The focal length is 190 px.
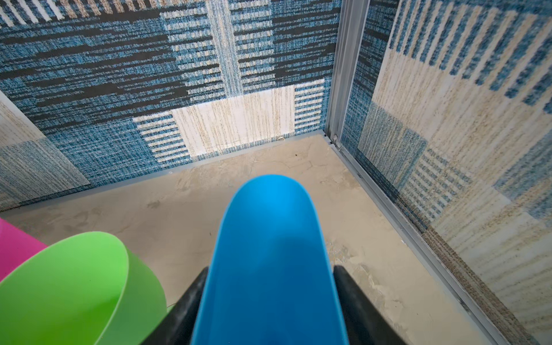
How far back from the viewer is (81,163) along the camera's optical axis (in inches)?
15.21

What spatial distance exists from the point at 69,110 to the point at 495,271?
66.0cm

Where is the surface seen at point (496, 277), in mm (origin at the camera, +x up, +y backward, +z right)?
(-124, -240, 277)

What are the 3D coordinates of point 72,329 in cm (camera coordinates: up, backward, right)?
(-10.9, -14.2, -14.7)

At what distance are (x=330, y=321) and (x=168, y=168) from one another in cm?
46.3

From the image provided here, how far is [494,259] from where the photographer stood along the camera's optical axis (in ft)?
0.778

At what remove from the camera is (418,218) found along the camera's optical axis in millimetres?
332

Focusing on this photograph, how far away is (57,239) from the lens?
32.1 cm

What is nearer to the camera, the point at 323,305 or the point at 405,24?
the point at 323,305

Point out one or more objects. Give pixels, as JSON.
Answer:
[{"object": "blue wine glass", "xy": [269, 253]}]

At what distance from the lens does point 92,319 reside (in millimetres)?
153

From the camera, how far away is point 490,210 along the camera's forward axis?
0.231 metres

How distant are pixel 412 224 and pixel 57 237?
611 millimetres

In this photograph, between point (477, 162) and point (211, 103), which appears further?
point (211, 103)

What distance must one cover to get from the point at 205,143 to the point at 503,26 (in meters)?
0.458

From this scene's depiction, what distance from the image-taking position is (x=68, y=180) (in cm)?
39.8

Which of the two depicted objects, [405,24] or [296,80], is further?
[296,80]

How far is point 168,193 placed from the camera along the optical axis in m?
0.372
